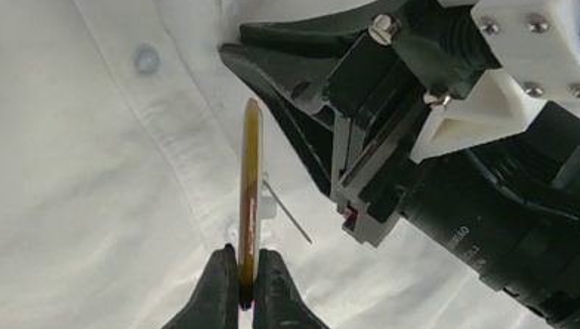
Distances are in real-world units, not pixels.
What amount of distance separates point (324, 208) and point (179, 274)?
0.08m

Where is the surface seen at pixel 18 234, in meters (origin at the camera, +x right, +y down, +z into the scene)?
(-0.104, 0.027, 0.239)

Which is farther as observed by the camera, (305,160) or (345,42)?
(305,160)

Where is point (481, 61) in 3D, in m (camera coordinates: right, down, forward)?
(0.033, -0.018, 0.115)

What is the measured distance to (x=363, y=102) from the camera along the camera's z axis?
16.7cm

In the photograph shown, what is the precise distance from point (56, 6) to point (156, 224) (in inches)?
3.70

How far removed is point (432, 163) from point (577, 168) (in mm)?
39

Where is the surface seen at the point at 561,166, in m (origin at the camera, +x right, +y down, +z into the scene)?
(0.074, 0.001, 0.180)

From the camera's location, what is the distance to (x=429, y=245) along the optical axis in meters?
0.34

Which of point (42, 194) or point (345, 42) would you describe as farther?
point (42, 194)

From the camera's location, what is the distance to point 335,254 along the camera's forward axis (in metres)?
0.31

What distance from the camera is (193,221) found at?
27.2 centimetres

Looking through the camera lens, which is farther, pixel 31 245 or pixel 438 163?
pixel 31 245

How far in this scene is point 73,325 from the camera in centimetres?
25.7

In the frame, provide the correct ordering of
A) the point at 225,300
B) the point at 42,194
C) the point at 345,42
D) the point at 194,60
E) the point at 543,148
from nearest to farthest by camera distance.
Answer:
the point at 225,300 → the point at 543,148 → the point at 345,42 → the point at 42,194 → the point at 194,60

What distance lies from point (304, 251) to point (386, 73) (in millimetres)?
152

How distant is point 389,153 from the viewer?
0.17 meters

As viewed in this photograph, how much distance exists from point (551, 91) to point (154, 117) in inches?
7.01

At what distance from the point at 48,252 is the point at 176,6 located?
11.0cm

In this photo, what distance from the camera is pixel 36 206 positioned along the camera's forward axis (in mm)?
240

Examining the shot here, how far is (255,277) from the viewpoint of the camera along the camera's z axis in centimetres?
12.0

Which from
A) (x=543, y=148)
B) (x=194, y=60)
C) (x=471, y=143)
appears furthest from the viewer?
(x=194, y=60)

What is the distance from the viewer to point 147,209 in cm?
26.2
